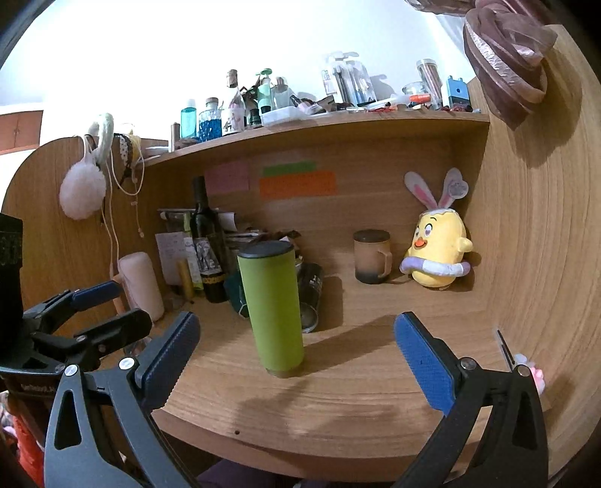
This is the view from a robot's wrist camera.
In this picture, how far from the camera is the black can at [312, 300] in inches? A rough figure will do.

It's about 16 in away.

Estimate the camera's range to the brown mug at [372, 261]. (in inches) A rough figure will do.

I'd estimate 20 in.

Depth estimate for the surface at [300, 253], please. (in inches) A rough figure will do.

The camera is 26 in from the surface at [300, 253].

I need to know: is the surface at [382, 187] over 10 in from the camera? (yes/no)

yes

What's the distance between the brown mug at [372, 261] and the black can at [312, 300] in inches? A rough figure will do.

My estimate is 8 in.

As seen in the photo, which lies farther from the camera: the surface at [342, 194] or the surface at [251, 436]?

Probably the surface at [342, 194].

